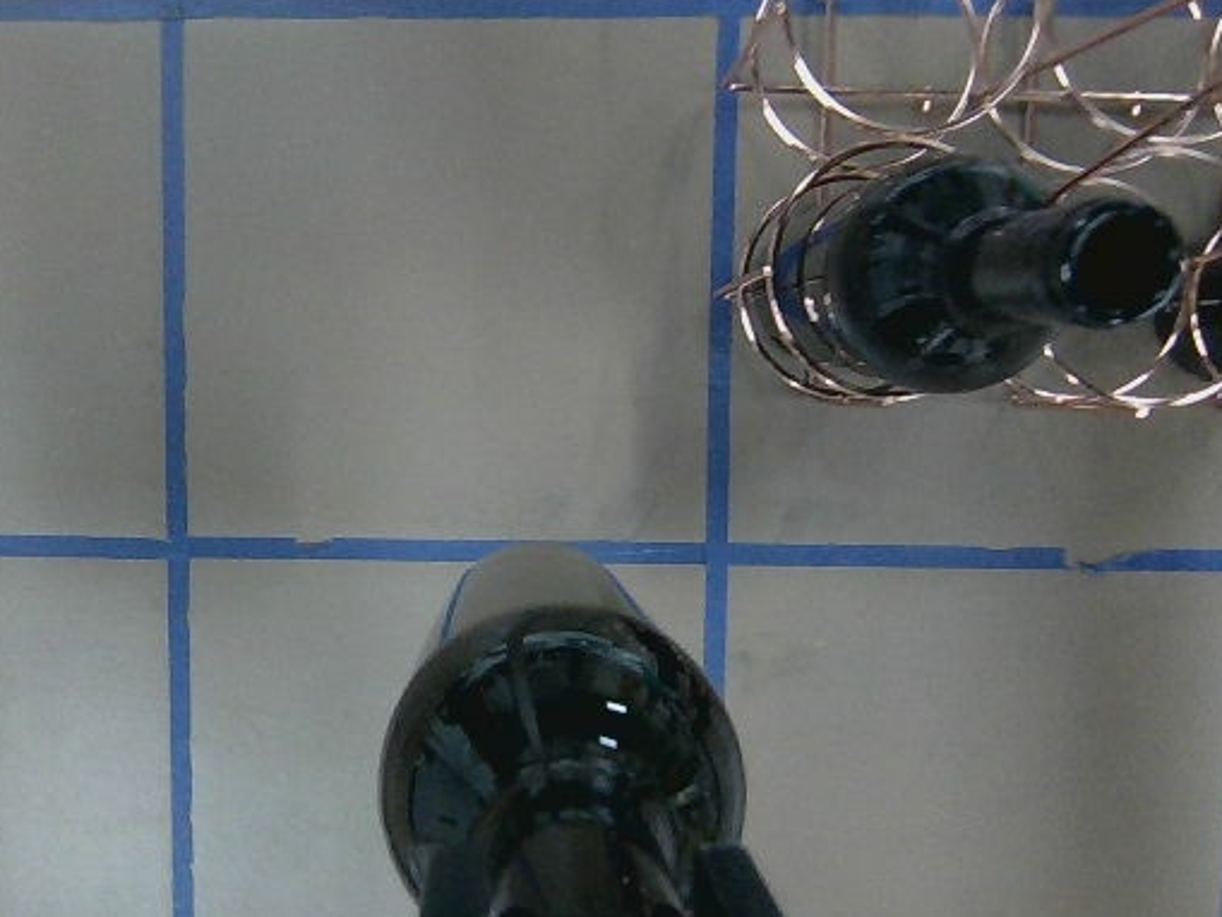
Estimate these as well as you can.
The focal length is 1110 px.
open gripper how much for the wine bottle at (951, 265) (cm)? The true width of the wine bottle at (951, 265) is 6.3 centimeters.
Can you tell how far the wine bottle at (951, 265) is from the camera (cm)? The range from the camera to the wine bottle at (951, 265) is 29.7 centimeters.
